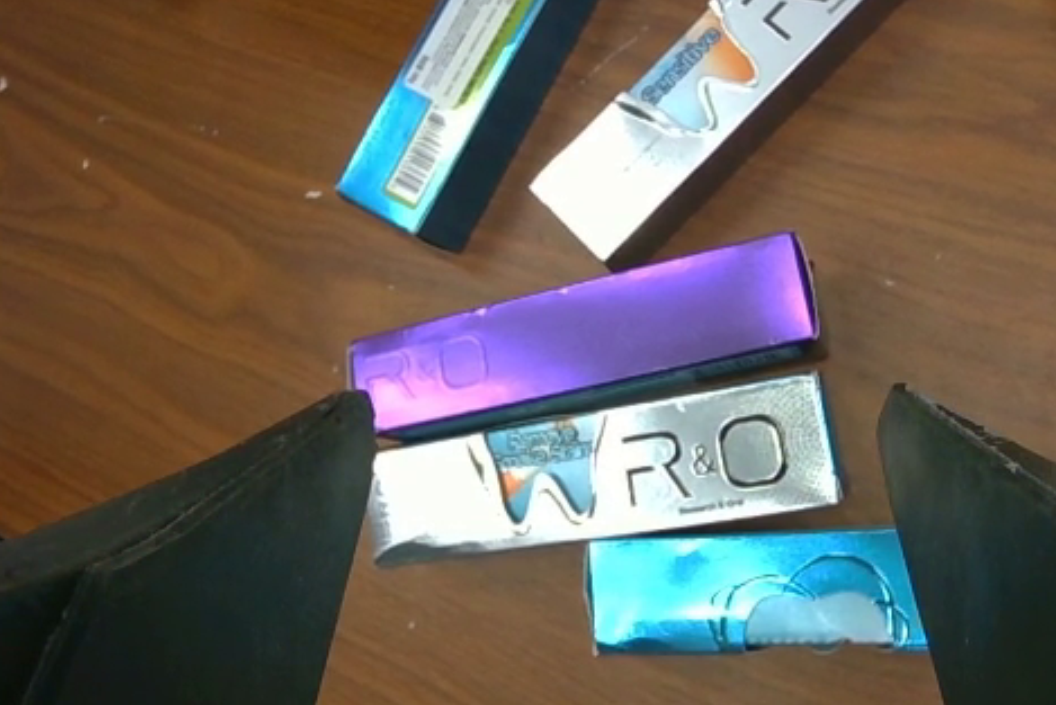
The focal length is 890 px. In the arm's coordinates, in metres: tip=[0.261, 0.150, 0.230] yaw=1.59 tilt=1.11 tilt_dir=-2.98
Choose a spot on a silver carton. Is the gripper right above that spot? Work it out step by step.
Silver carton: at (732, 453)
Where the gripper would land: (769, 450)
Error right in the picture ≈ -0.013 m
Error up in the picture ≈ -0.001 m
Picture right, in the arm's axes = (cos(yaw), sin(yaw)) = (cos(1.59), sin(1.59)) = (-0.019, 1.000)
Picture up, in the arm's axes = (-sin(yaw), cos(yaw)) = (-1.000, -0.019)
Move = error right · picture right + error up · picture up = -0.013 · (-0.019, 1.000) + (-0.001) · (-1.000, -0.019) = (0.001, -0.013) m
New position = tip + move = (0.261, 0.150) + (0.001, -0.013) = (0.262, 0.137) m
Distance to move = √(0.001² + (-0.013)²) = 0.013 m
Lined up (within 0.02 m)? 0.013 < 0.02, so yes
